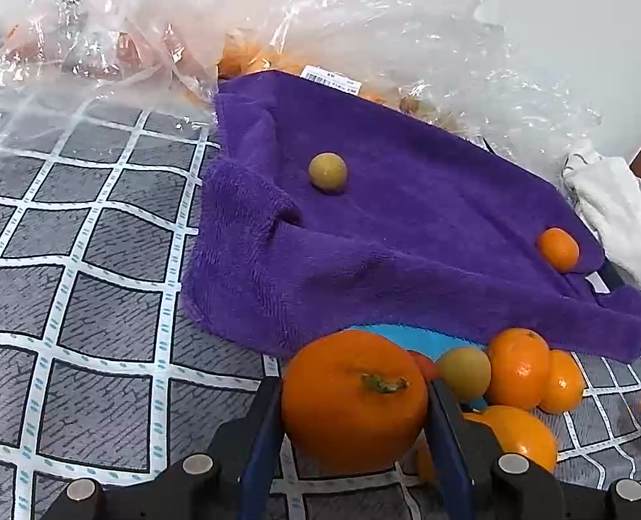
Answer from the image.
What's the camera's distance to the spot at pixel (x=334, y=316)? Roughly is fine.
16 centimeters
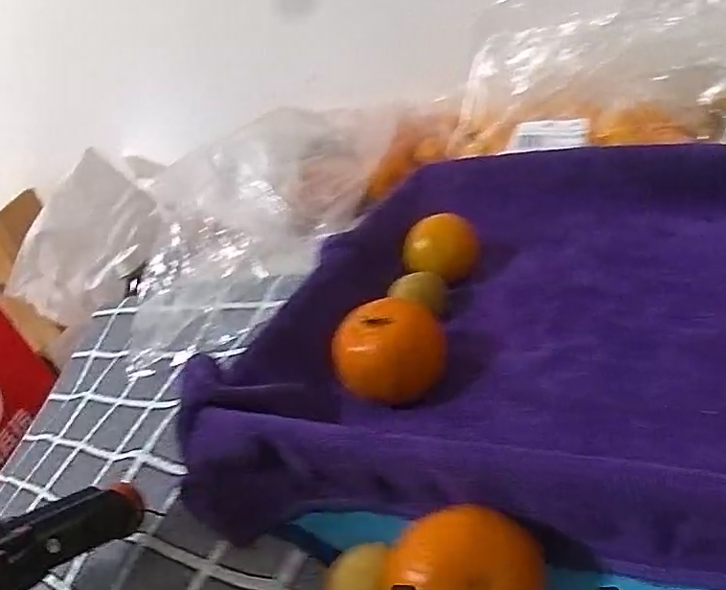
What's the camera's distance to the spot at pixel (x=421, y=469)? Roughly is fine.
16 centimeters
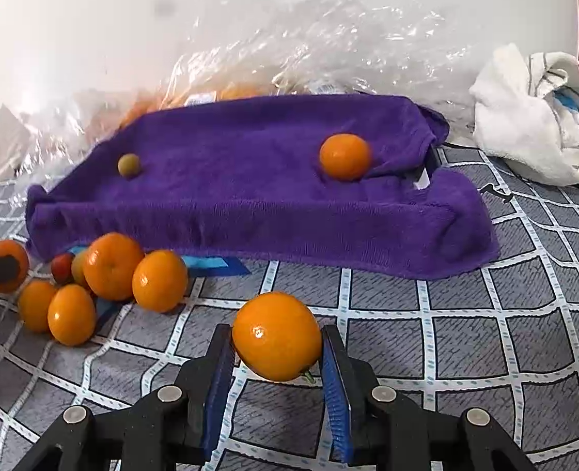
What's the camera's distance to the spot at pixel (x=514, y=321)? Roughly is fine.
13 centimeters
